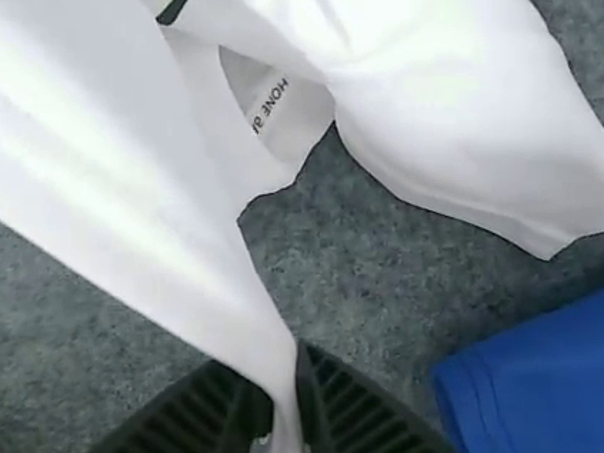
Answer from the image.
Please tell me the depth of the spot at (x=263, y=282) as seen from the camera. In mm, please.
The spot at (x=263, y=282) sits about 243 mm away.
camera to the spot at (x=94, y=425) longer than camera to the spot at (x=397, y=150)? Yes or no?
Yes
Now find how far the spot at (x=534, y=139) is from the spot at (x=94, y=425). In mm, please.
Approximately 186 mm.
In the actual world, the spot at (x=444, y=300) is how far from the spot at (x=419, y=30), in mm?
About 111 mm apart.
how far is the spot at (x=263, y=282) from the spot at (x=566, y=332) in real life
In mm, please.
Roughly 116 mm in a straight line.
Answer this for the image: the spot at (x=534, y=139) closer to the camera than the spot at (x=566, y=332)? Yes or no?
Yes
